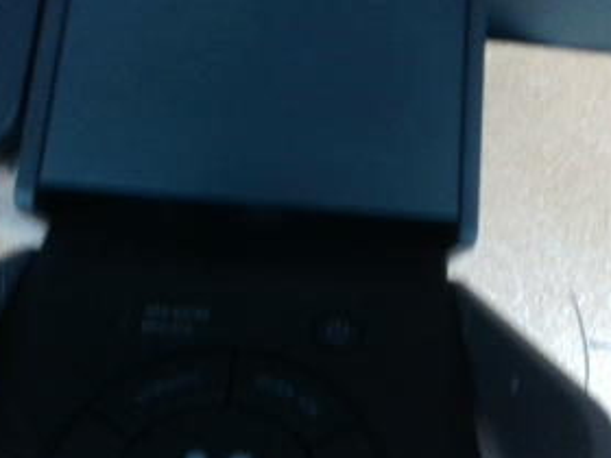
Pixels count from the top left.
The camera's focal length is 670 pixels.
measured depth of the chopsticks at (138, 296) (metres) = not found
lid pixel = (252, 110)
